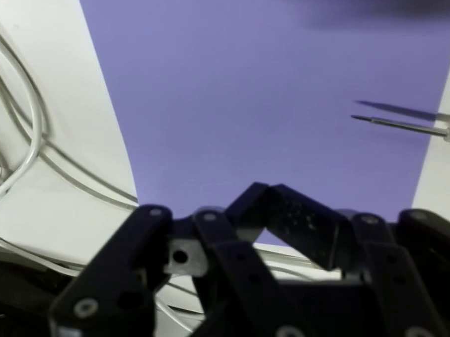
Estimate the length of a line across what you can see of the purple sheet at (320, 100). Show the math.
Physical span ≈ 25.8 cm
Edges: (112, 100), (439, 100)
Span in pixels = 439 - 112 = 327 px
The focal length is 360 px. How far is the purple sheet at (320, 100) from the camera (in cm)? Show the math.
Depth = focal length * physical span / span in pixels = 360 * 25.8 / 327 = 28.4 cm
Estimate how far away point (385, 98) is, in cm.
26.2
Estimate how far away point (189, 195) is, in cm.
38.0
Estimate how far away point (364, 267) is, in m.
0.09
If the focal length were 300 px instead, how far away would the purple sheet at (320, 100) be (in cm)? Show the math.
Depth = focal length * physical span / span in pixels = 300 * 25.8 / 327 = 23.7 cm
